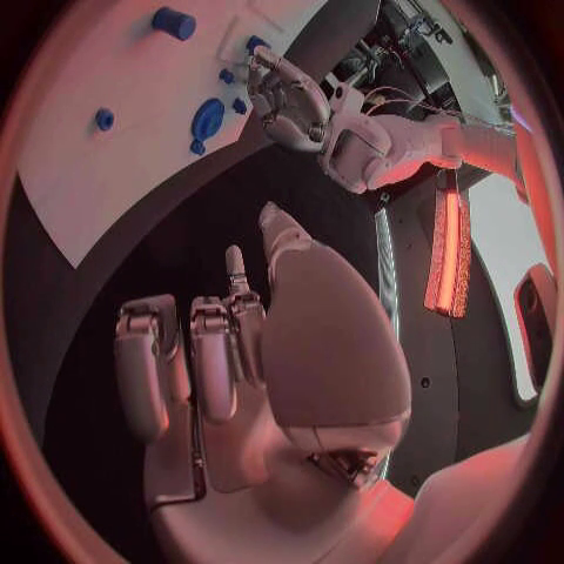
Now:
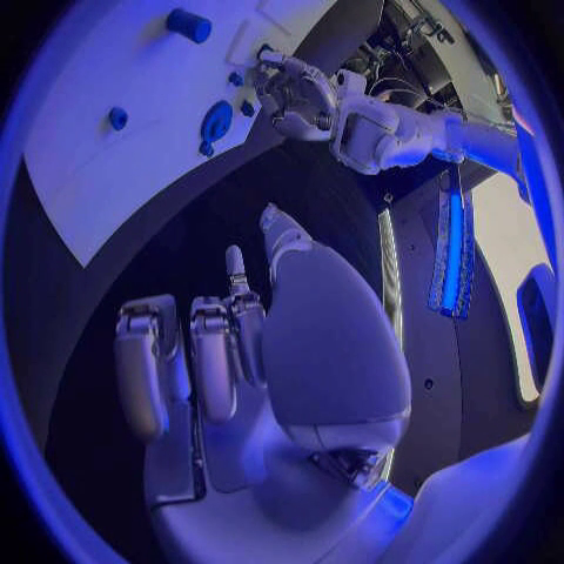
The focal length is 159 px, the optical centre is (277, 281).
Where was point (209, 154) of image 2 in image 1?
[201, 152]
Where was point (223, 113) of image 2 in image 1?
[214, 111]
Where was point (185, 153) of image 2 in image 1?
[176, 151]
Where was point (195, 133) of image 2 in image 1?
[186, 131]
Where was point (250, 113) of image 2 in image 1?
[243, 111]
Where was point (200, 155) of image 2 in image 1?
[191, 153]
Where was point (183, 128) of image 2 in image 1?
[174, 126]
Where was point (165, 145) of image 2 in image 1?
[155, 143]
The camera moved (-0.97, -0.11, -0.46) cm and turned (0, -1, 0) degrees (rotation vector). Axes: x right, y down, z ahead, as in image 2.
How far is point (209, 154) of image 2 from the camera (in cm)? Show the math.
In image 1: (201, 152)
Lens distortion: too large to triangulate
Depth ≈ 22.3 cm
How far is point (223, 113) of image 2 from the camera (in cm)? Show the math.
In image 1: (214, 111)
Lens distortion: too large to triangulate
Depth ≈ 18.1 cm
